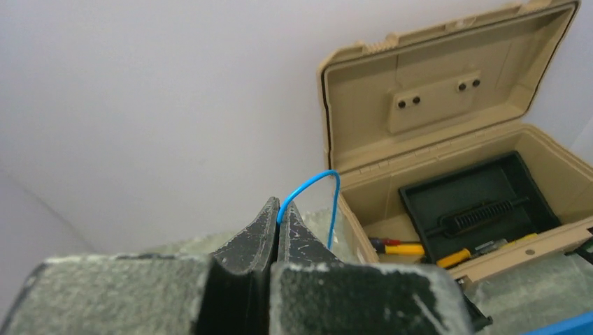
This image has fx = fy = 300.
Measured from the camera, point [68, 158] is 53 centimeters away.
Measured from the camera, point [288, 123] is 55 centimeters away.
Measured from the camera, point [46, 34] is 39 centimeters away.
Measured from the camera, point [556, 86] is 62 centimeters away.
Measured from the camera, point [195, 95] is 49 centimeters away.
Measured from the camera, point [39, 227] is 56 centimeters away.
